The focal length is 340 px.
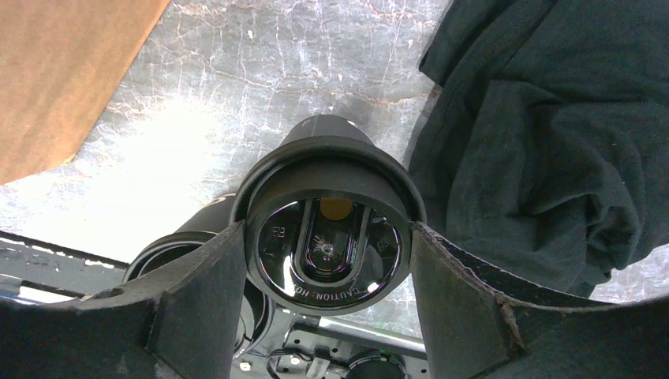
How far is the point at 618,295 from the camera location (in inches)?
13.59

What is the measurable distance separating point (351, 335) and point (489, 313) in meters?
0.304

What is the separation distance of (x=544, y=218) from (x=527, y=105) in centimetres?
7.9

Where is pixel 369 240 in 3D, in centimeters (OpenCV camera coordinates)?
(1.6, 2.2, 15.3)

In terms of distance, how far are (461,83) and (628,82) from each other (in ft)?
0.338

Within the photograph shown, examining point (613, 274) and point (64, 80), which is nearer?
point (64, 80)

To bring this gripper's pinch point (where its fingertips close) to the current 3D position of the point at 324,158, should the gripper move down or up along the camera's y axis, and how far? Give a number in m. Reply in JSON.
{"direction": "up", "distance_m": 0.031}

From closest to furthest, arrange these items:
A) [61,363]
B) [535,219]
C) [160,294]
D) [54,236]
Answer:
[61,363], [160,294], [535,219], [54,236]

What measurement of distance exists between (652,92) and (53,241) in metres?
0.475

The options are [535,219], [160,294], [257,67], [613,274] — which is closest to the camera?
[160,294]

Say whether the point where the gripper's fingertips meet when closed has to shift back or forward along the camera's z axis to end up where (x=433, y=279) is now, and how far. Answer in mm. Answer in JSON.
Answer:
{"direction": "back", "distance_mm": 36}

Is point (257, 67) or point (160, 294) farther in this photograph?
point (257, 67)

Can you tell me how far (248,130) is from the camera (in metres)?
0.274

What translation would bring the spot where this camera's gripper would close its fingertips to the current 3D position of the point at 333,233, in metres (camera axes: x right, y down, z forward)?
(0.002, 0.003, 0.009)

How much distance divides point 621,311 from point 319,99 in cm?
24.6

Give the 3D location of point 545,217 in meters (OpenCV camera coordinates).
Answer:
(0.143, 0.018, 0.228)

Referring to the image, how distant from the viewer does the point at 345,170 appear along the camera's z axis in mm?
146

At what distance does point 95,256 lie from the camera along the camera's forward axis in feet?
1.014

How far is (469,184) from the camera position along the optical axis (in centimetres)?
24.4

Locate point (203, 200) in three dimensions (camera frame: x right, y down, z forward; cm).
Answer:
(-11.2, 0.9, 29.4)

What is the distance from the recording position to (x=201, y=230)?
0.197m

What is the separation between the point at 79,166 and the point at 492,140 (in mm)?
325

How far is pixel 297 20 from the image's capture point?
9.75 inches

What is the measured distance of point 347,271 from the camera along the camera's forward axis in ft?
0.492

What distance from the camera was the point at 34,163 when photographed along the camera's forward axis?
0.222 m

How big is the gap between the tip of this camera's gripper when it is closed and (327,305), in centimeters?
3.6

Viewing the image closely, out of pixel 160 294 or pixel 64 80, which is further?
pixel 64 80
